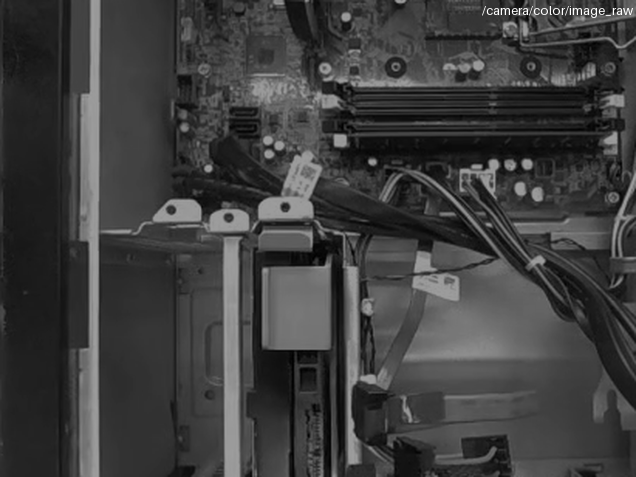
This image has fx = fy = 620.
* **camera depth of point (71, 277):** 19 cm.
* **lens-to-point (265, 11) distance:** 35 cm.
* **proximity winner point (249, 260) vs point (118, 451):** Point (249, 260).
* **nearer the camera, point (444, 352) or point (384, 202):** Point (384, 202).
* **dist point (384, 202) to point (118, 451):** 15 cm.
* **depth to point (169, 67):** 33 cm.
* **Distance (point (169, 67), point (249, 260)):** 17 cm.
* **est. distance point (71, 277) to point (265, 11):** 21 cm.
